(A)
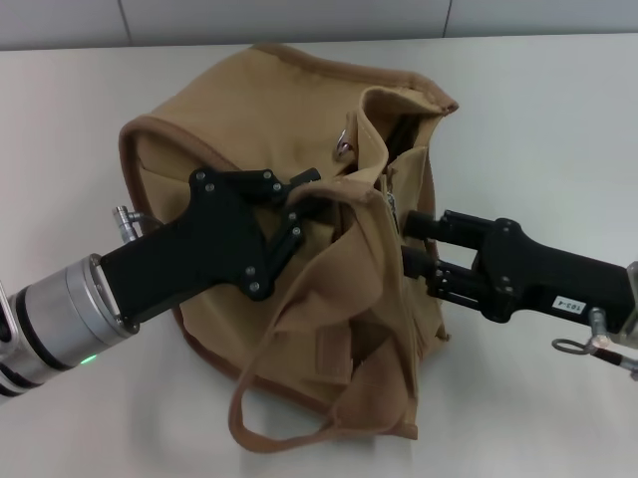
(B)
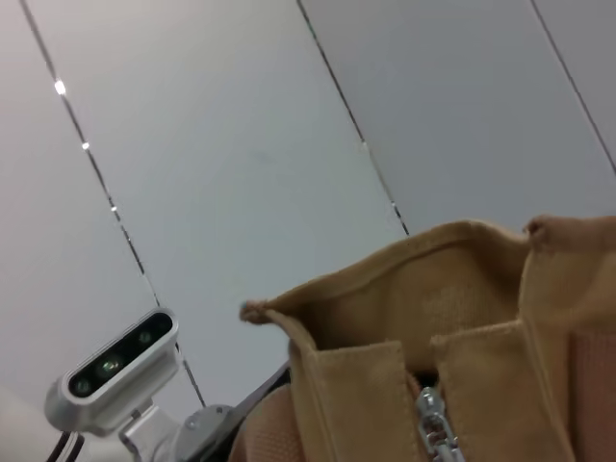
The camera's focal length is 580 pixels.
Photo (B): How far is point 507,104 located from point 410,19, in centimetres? 19.3 centimeters
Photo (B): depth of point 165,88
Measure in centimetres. 90.0 centimeters
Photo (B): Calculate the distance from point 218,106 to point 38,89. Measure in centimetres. 25.4 centimeters
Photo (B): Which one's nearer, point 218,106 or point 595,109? point 595,109
